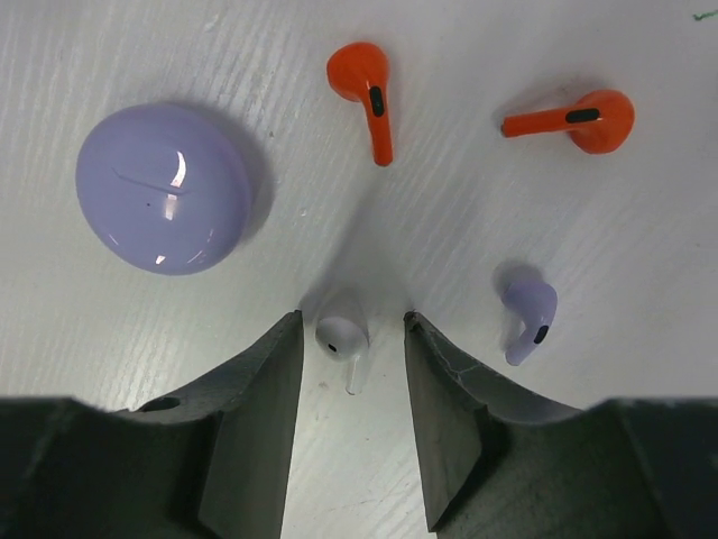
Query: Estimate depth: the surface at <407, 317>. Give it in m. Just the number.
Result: 0.143
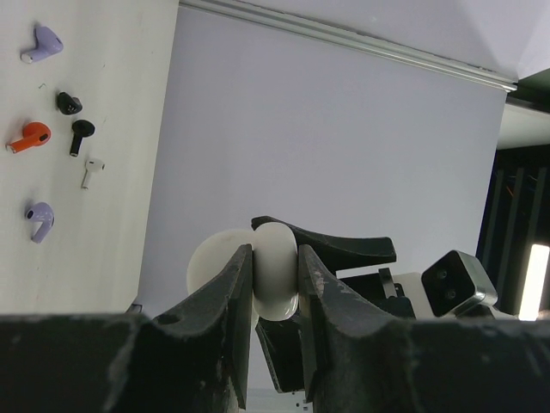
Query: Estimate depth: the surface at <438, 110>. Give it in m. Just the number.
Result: 0.917
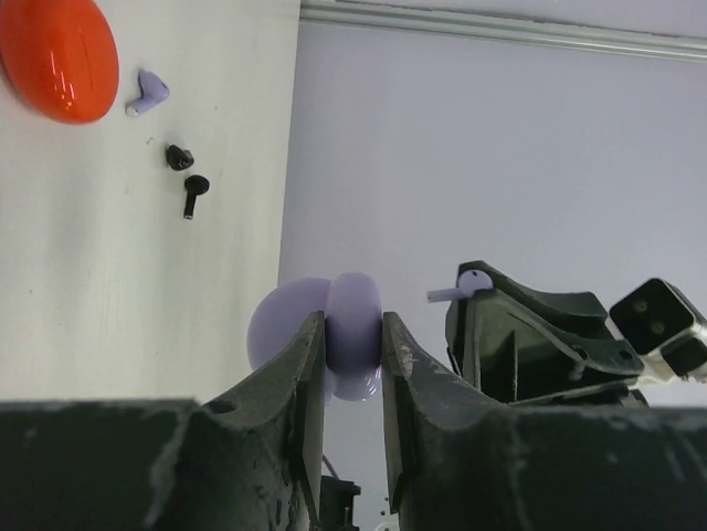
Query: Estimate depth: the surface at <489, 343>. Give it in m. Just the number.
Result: 0.229
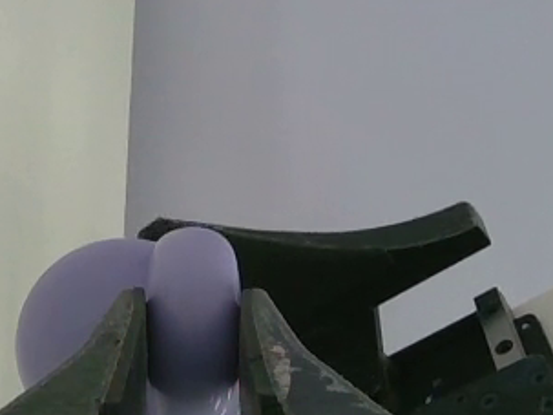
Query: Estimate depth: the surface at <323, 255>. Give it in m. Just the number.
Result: 0.256
